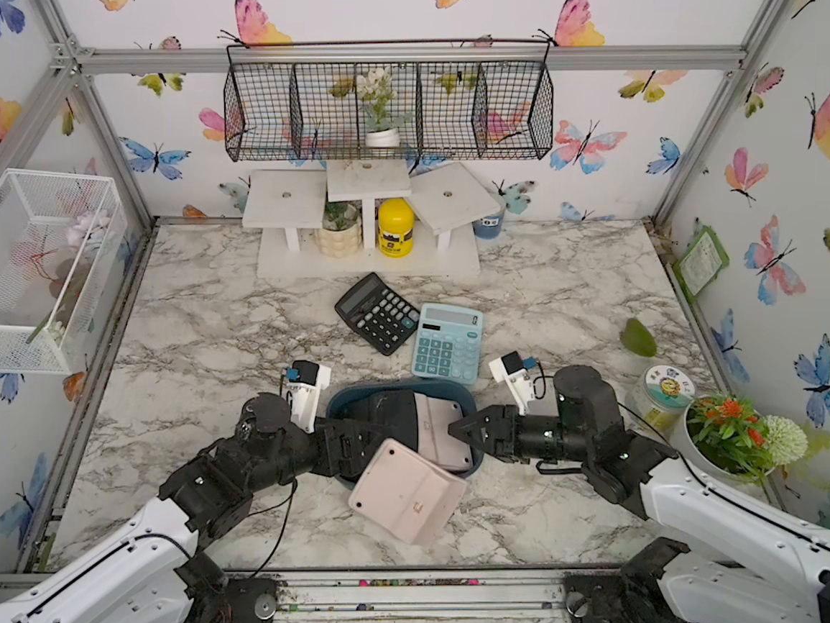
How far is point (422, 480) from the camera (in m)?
0.775
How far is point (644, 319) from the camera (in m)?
1.066
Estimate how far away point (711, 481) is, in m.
0.554
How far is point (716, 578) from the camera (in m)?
0.590
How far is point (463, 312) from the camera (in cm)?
103.1
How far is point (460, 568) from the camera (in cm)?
80.4
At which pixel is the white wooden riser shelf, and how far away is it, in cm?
(287, 239), 114.0 cm
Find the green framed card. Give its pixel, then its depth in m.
(697, 274), 1.131 m
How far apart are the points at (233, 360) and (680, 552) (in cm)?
75.0
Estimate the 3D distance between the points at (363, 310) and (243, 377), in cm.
25.4
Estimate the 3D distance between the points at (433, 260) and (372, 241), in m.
0.140
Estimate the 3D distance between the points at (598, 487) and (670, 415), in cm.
31.4
